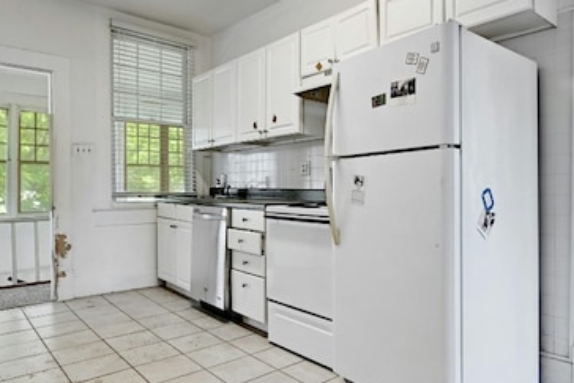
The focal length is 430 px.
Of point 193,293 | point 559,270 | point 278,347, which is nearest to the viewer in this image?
point 559,270

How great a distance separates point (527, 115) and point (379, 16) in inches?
44.8

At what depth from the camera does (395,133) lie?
179cm

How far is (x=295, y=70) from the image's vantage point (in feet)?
10.8

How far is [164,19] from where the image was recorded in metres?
4.63

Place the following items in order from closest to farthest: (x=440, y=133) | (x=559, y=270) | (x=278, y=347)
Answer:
(x=440, y=133) < (x=559, y=270) < (x=278, y=347)

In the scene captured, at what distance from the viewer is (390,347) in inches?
71.7

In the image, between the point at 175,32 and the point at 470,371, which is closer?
the point at 470,371

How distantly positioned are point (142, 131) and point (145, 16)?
1133mm

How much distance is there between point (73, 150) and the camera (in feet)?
14.0

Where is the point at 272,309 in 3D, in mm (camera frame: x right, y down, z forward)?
(-74, 762, 2805)

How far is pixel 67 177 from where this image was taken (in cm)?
422

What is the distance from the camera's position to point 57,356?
111 inches

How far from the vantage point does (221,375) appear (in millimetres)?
2384

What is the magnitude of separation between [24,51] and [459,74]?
3.84m

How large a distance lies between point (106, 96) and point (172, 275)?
180 centimetres

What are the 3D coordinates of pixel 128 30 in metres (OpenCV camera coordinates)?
(-1.50, -1.58, 4.55)

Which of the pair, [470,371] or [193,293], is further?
[193,293]

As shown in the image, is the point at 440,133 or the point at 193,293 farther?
the point at 193,293

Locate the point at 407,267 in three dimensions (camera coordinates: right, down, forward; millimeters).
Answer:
(512, 317, 1736)

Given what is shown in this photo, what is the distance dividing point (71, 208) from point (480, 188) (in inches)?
147

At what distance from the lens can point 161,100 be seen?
4.77 meters

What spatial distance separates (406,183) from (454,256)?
14.2 inches
